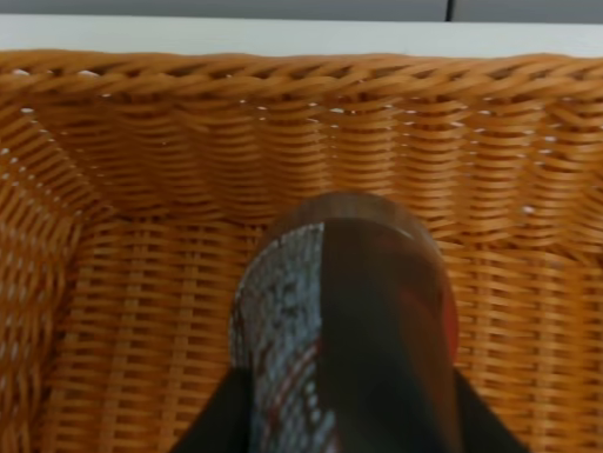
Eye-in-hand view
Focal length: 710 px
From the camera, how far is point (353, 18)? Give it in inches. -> approximately 14.0 in
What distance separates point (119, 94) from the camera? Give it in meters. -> approximately 0.238 m
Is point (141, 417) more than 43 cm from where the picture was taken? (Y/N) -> N
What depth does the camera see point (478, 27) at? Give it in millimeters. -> approximately 328 mm
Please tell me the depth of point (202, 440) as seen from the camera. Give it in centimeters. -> approximately 8.4 cm
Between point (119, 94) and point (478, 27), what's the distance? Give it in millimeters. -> approximately 175 mm
